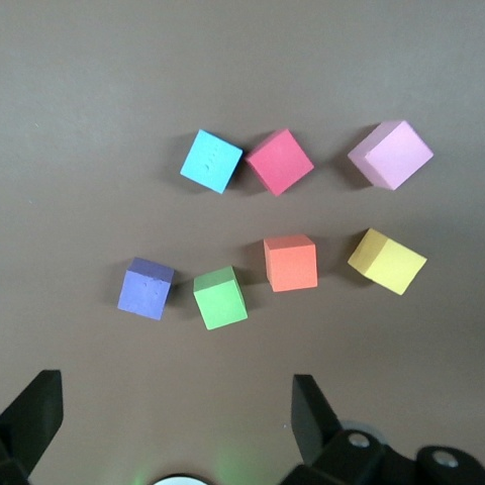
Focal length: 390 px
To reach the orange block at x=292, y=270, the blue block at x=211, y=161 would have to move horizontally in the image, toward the right.
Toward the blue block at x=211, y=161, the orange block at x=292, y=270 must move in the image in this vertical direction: up.
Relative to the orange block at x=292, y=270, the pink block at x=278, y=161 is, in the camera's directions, 26 millimetres left, 138 millimetres up and 35 millimetres back.
